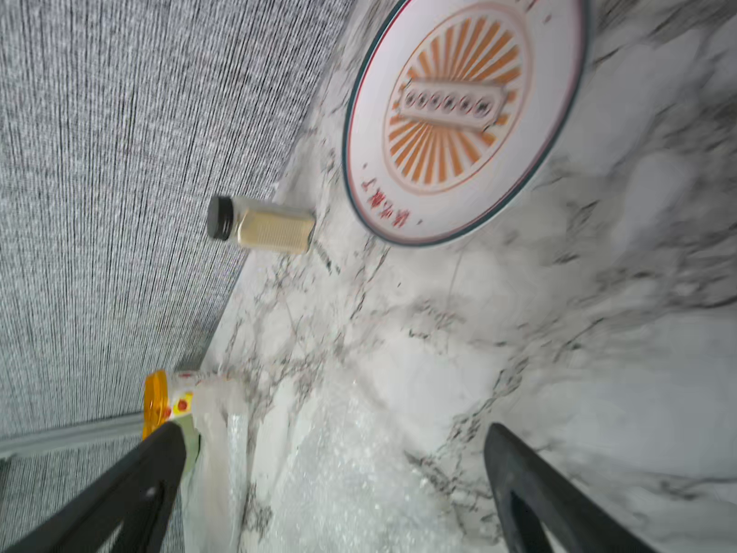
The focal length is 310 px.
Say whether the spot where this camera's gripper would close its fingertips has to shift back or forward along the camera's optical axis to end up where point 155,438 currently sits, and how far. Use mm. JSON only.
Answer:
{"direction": "back", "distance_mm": 18}

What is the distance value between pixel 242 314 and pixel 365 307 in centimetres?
31.2

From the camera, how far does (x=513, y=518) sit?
91mm

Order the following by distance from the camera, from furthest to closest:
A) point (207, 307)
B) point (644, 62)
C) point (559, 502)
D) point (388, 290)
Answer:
point (207, 307) → point (388, 290) → point (644, 62) → point (559, 502)

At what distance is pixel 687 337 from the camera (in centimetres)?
13.8

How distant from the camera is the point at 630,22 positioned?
152 mm

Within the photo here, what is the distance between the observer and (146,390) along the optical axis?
0.529 m

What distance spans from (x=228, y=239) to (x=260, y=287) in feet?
0.547

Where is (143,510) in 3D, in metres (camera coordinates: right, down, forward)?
(-0.057, 0.055, 0.073)

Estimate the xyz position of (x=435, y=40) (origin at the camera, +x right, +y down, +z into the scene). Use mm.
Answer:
(48, -161, 229)

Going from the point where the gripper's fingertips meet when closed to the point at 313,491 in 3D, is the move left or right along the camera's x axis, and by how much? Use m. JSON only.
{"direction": "left", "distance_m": 0.048}

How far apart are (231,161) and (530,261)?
392mm

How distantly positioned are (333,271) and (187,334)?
527 millimetres

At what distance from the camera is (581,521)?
0.070 metres

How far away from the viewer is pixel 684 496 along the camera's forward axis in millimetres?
138

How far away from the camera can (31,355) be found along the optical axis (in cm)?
51.2

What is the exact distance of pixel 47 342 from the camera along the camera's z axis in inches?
20.02

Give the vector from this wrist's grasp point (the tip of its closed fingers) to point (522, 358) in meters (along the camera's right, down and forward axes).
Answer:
(0.093, -0.007, 0.086)

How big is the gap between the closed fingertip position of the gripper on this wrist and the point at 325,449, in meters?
0.245

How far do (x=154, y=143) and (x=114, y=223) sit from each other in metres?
0.142

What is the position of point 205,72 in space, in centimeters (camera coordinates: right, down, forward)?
(-18.7, -21.7, 32.8)

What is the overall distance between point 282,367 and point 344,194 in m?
0.220

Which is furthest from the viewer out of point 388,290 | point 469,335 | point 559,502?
point 388,290

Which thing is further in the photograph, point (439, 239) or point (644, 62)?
point (439, 239)

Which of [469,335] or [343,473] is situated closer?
[469,335]

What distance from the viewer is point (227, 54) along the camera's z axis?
0.326 meters

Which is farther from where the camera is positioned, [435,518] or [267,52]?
[267,52]
